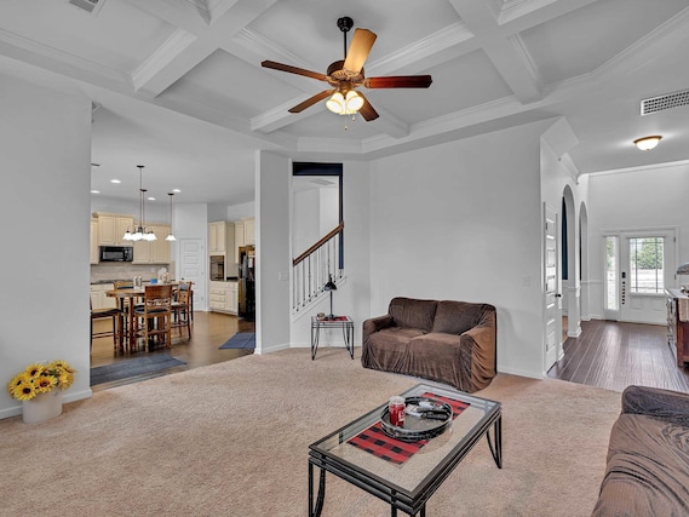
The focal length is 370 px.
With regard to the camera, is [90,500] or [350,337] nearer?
[90,500]

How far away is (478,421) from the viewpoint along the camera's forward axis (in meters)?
2.09

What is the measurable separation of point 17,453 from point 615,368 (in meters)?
5.91

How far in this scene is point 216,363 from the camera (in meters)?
4.69

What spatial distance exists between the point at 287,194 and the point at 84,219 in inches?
104

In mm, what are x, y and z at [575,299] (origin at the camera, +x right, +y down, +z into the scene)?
(4018, 714, 6336)

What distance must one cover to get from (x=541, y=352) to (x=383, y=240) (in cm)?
255

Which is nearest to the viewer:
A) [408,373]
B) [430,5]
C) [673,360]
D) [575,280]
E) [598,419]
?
[430,5]

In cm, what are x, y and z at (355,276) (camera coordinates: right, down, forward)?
(17, 28, 562)

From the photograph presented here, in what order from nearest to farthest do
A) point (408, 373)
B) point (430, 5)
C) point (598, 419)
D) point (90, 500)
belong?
1. point (90, 500)
2. point (430, 5)
3. point (598, 419)
4. point (408, 373)

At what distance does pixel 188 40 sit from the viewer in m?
2.82

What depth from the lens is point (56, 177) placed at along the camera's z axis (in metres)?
3.37

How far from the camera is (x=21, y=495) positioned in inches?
81.0

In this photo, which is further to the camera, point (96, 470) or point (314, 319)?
point (314, 319)

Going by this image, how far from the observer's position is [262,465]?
2365mm

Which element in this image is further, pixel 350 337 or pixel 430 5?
pixel 350 337

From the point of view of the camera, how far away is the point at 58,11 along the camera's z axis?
2.57 meters

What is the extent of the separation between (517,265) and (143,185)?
284 inches

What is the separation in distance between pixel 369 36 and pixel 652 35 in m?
2.31

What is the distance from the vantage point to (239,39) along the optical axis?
2.82 m

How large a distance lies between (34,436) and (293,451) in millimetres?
1990

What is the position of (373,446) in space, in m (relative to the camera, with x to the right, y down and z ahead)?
(0.15, 0.94, 1.83)

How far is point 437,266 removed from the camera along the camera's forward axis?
4.95 m
